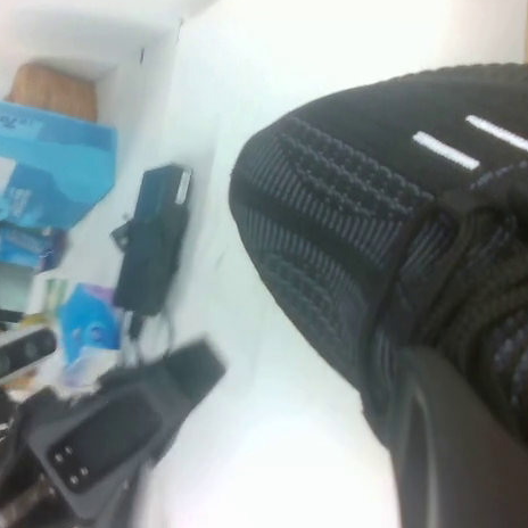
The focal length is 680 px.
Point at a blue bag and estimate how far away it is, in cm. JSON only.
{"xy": [25, 166], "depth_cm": 119.9}
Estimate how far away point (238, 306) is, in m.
0.76
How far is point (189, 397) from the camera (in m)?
0.33
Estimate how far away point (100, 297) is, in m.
0.99
